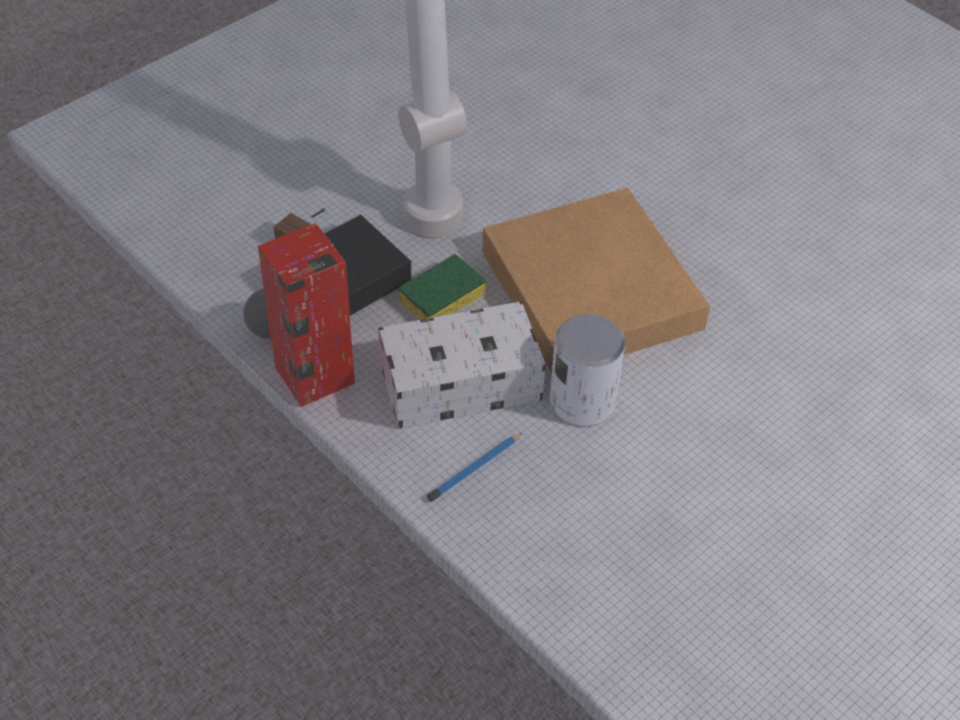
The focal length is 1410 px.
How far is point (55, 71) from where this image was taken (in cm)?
314.6

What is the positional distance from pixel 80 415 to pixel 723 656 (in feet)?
4.962

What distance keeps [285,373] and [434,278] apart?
21.7 centimetres

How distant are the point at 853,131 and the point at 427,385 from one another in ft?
2.452

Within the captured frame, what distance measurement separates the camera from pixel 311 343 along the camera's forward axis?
1490mm

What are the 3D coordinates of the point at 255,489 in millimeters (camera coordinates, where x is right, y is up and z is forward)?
(-388, -224, 2433)

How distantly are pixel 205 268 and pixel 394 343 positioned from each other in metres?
0.298

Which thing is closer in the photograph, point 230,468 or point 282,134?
point 282,134

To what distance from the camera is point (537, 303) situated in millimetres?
1608

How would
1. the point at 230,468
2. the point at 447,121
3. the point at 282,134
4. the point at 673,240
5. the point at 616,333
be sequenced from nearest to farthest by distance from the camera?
the point at 616,333 → the point at 447,121 → the point at 673,240 → the point at 282,134 → the point at 230,468

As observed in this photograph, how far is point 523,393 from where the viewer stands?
5.090ft

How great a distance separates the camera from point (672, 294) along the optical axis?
5.319 ft

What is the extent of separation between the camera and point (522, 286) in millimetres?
1624

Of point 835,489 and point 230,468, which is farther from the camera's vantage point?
point 230,468

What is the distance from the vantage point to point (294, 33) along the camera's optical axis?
1.987 metres

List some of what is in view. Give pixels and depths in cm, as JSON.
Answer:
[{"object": "box", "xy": [308, 313], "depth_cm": 145.4}]

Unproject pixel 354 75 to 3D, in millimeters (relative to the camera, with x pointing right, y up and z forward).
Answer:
(-172, 390, 1930)

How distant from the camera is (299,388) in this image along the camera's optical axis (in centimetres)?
153.2
